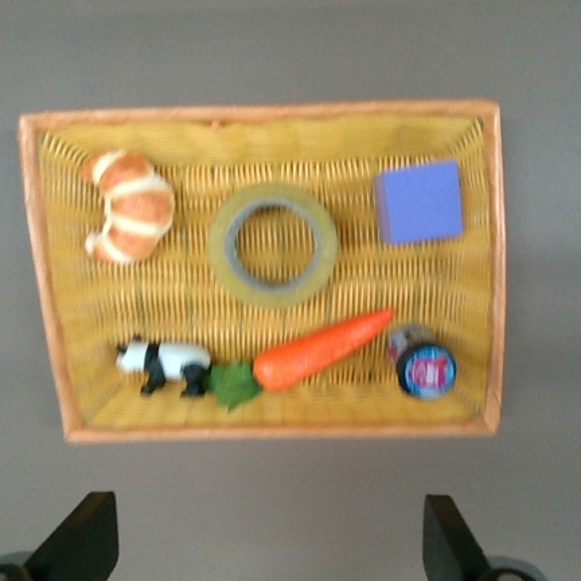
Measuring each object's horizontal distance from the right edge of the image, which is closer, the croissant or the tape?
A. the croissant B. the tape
B

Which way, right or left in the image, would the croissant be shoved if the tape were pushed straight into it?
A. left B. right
A

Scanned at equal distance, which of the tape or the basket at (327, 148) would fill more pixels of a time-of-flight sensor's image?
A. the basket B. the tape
A

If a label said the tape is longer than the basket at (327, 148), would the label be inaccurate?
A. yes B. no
A

